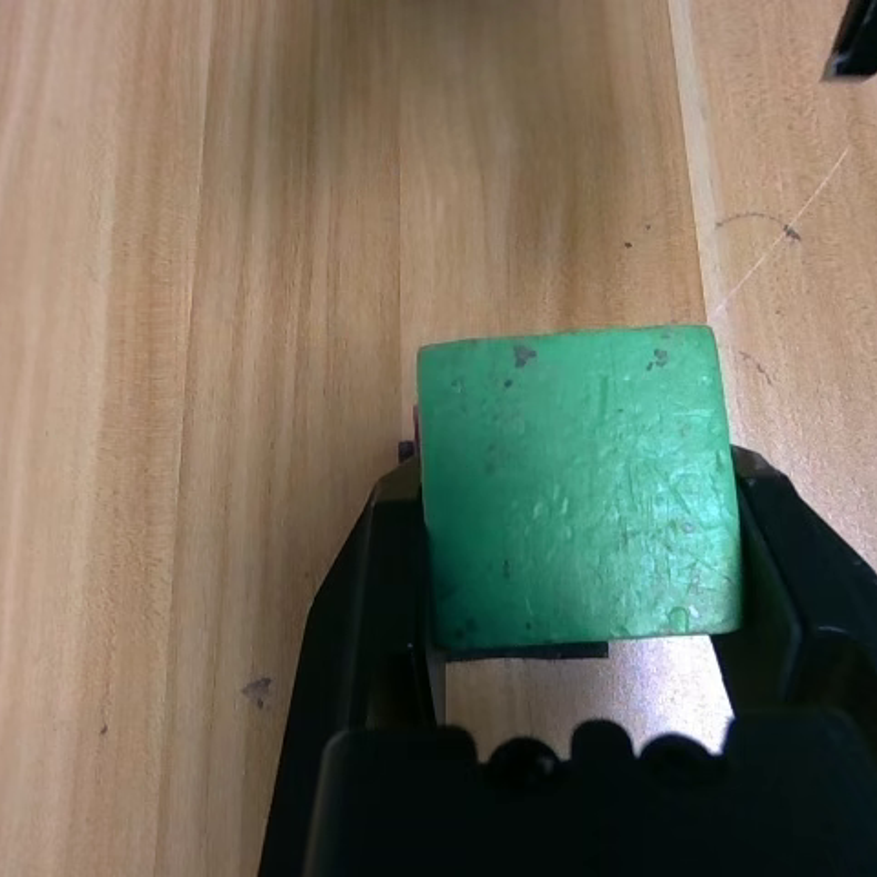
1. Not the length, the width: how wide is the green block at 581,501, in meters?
0.042 meters
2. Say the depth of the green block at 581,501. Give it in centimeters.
10.0 centimeters
